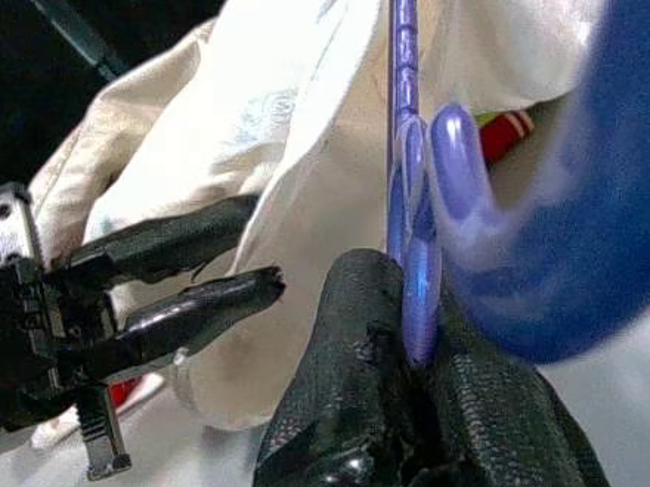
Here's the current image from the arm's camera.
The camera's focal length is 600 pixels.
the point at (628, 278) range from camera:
6 cm.
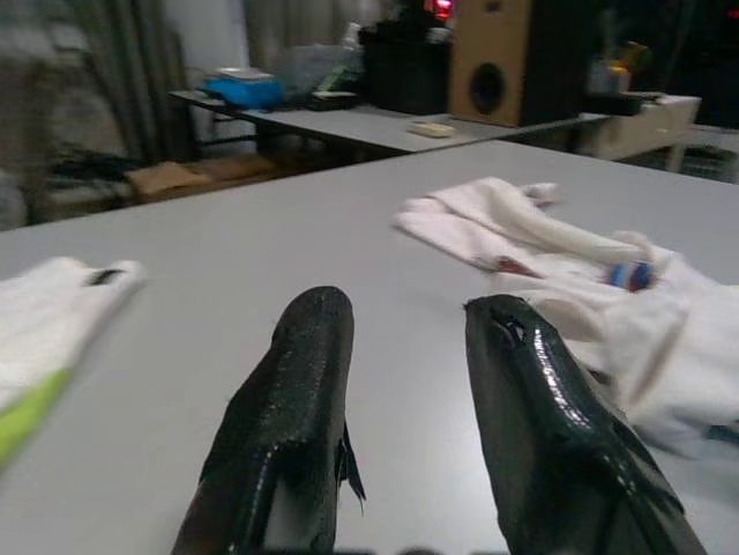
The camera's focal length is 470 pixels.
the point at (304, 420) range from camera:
6 cm.
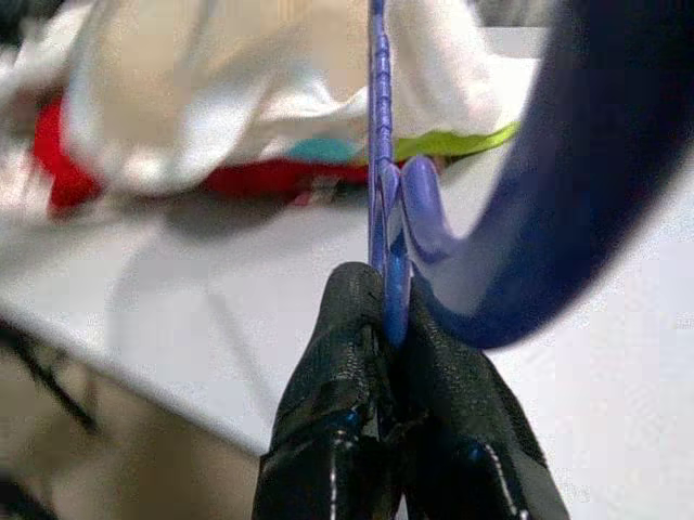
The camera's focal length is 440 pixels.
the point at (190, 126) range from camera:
28 cm.
